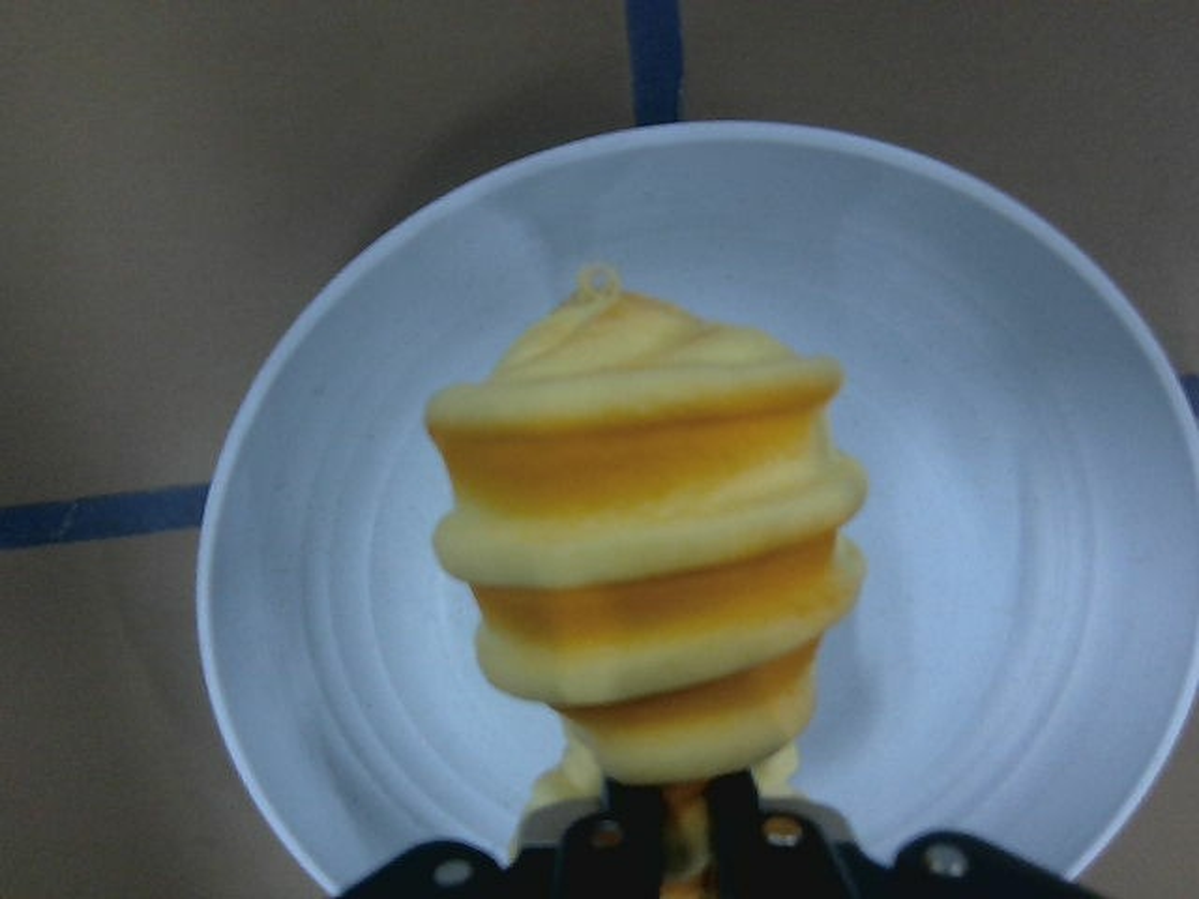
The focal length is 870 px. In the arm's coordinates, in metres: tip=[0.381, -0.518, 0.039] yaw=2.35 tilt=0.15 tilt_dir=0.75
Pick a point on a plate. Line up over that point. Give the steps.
Plate: pixel (1008, 673)
Spot straight below the gripper: (654, 649)
Offset right in the image ≈ 0.081 m
Offset up in the image ≈ -0.005 m
Image right, in the arm's axes = (cos(yaw), sin(yaw)) = (cos(2.35), sin(2.35)) = (-0.703, 0.711)
Image up, in the arm's axes = (-sin(yaw), cos(yaw)) = (-0.711, -0.703)
Move = offset right · image right + offset up · image up = 0.081 · (-0.703, 0.711) + (-0.005) · (-0.711, -0.703) = (-0.053, 0.061) m
Target = tip + move = (0.381, -0.518) + (-0.053, 0.061) = (0.328, -0.457) m
Length of the move = √((-0.053)² + 0.061²) = 0.081 m
Lined up to begin with (within 0.02 m)? 0.081 ≥ 0.02, so no
